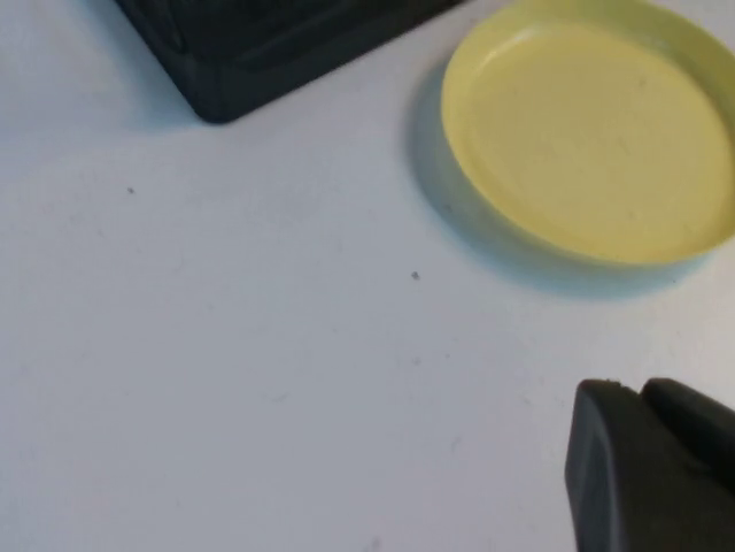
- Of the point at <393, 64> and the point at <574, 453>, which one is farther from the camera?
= point at <393, 64>
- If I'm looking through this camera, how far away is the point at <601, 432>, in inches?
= 3.8
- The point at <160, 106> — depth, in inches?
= 16.9
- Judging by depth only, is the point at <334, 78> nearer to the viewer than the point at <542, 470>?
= no
